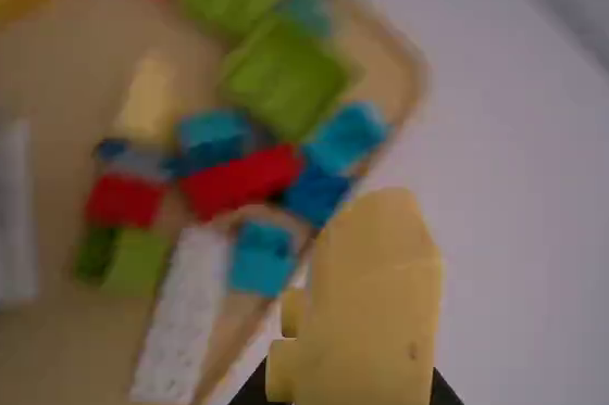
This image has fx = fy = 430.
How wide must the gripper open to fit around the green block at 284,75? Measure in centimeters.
6.3 cm.
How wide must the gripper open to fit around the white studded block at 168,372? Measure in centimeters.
3.2 cm.
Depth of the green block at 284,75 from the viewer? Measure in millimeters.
264 mm.
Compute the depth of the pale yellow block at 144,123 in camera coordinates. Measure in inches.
9.4 in.
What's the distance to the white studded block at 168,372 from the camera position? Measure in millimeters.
229 mm.
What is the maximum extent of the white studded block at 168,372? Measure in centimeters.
9.8 cm.
